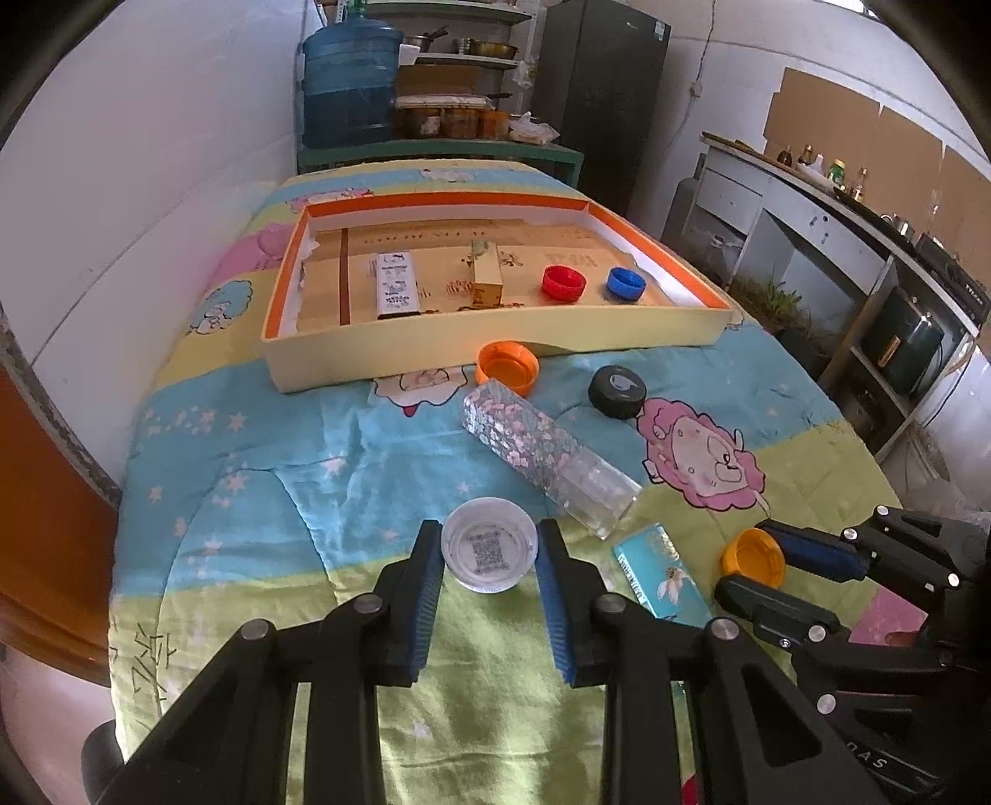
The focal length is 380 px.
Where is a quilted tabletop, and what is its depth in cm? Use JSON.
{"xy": [261, 471], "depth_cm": 13.9}
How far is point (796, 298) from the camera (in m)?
1.049
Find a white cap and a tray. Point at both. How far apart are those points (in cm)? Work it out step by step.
White cap: at (490, 553), depth ≈ 11.5 cm
Tray: at (397, 366), depth ≈ 18.0 cm
Offset across the image ≈ 8.3 cm
Depth offset = 18.0 - 11.5 = 6.5 cm
Straight-line distance = √(offset across the image² + depth offset²) = √(8.3² + 6.5²) = 10.5 cm
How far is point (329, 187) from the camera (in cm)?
44.7
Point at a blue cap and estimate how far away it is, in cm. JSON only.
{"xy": [626, 283], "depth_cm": 27.6}
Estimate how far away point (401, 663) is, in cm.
6.4
